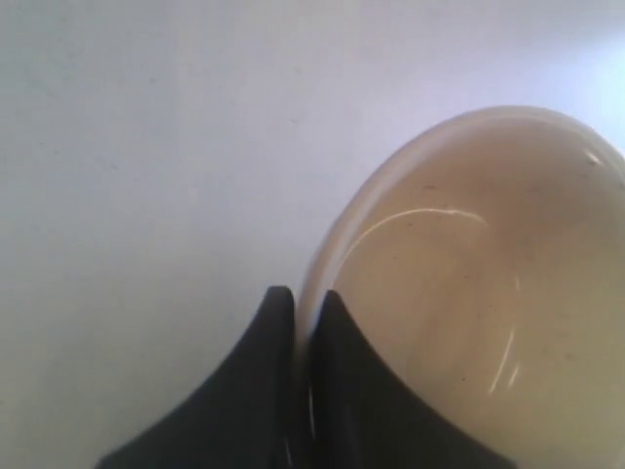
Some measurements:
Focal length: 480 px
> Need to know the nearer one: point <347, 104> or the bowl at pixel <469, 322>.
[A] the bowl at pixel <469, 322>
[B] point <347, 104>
[A] the bowl at pixel <469, 322>
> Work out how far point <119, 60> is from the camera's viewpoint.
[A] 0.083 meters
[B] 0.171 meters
[B] 0.171 meters
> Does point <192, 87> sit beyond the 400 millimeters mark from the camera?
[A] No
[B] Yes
[A] No
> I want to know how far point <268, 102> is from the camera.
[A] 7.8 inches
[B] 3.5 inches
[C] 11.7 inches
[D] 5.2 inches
[A] 7.8 inches
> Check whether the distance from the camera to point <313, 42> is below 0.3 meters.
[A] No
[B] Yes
[B] Yes
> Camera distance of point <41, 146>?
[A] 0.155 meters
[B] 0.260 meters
[A] 0.155 meters
